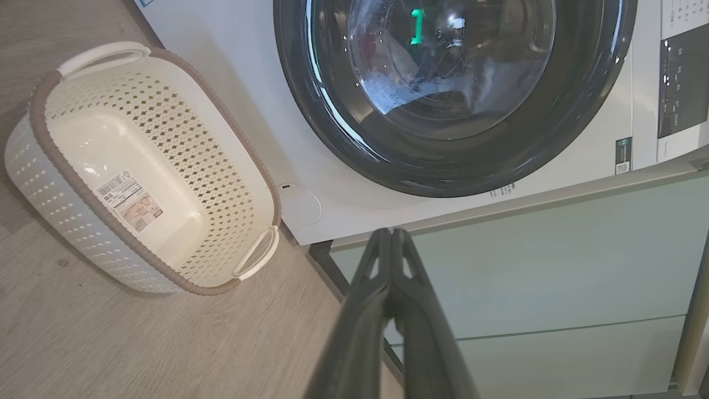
Query: Any idea how wide the cream perforated basket near column 136, row 169 is in cm? Leave out the unit.
Result: 29.8
